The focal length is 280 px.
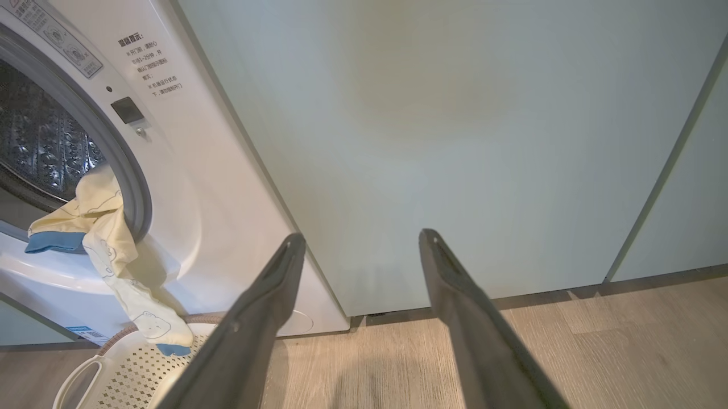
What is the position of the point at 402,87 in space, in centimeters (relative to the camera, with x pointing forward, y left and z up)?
(22.7, -3.3, 9.8)

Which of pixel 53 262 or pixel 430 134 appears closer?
pixel 430 134

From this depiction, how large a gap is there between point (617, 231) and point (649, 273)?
0.154 meters

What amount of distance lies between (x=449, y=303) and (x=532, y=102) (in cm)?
23.4

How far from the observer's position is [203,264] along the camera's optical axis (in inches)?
15.10

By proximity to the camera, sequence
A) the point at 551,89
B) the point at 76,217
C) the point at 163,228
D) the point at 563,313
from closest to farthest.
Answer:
the point at 551,89 < the point at 163,228 < the point at 76,217 < the point at 563,313

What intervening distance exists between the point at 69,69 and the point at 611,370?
30.38 inches

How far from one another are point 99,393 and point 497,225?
0.698 metres

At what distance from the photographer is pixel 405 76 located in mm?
222

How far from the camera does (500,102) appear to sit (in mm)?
237

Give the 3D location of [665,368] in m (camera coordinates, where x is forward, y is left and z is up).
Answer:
(0.390, -0.463, -0.248)

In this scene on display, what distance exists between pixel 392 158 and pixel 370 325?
1.298 feet

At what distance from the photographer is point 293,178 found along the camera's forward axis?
11.33 inches

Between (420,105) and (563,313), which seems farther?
(563,313)

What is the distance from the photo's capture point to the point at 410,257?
1.231ft

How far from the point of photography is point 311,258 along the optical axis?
15.27 inches

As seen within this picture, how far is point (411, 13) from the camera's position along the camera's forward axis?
0.193 m

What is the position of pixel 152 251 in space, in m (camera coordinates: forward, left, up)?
(0.395, 0.306, -0.067)

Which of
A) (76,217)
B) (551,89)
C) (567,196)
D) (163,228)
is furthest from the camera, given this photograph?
(76,217)

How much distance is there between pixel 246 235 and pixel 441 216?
24.0 centimetres

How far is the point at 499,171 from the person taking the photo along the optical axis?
28.5 cm

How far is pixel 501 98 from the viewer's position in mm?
235

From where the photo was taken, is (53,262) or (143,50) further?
(53,262)
